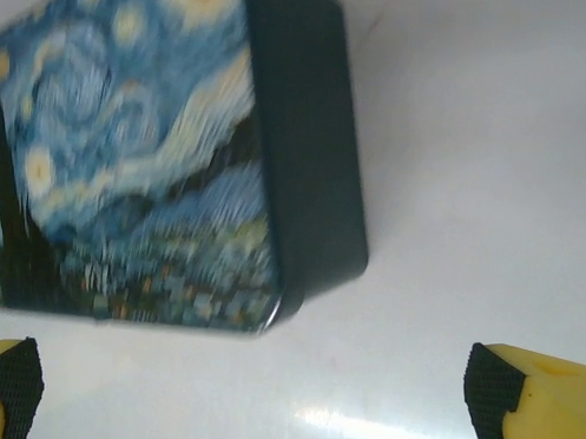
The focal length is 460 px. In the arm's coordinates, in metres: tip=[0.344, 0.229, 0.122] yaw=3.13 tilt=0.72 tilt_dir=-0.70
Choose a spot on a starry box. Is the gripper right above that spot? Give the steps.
Starry box: pixel (160, 116)
Going straight down, the gripper lands at: (403, 279)
Gap right in the image ≈ -0.057 m
Gap up in the image ≈ 0.058 m
Image right, in the arm's axes = (cos(yaw), sin(yaw)) = (cos(3.13), sin(3.13)) = (-1.000, 0.012)
Image up, in the arm's axes = (-sin(yaw), cos(yaw)) = (-0.012, -1.000)
Move = gap right · image right + gap up · image up = -0.057 · (-1.000, 0.012) + 0.058 · (-0.012, -1.000) = (0.056, -0.059) m
New position = tip + move = (0.344, 0.229) + (0.056, -0.059) = (0.400, 0.170) m
Distance to move = √(0.056² + (-0.059)²) = 0.081 m
Lined up (within 0.02 m)? 0.081 ≥ 0.02, so no
